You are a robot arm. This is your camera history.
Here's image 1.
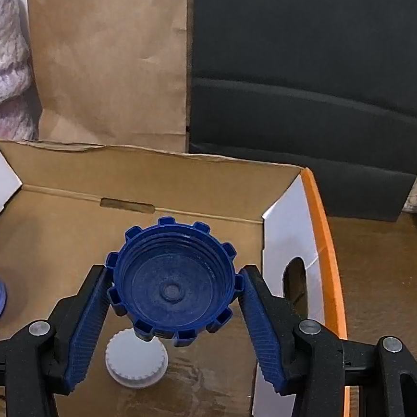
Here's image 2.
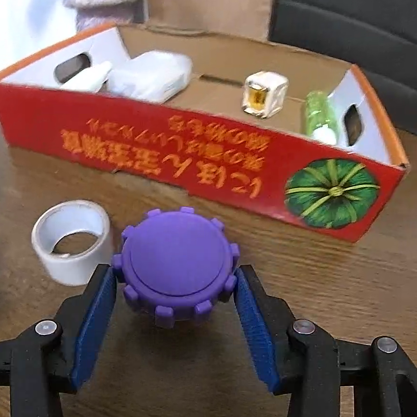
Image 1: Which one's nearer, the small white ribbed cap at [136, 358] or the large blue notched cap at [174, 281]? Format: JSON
{"answer": "large blue notched cap"}

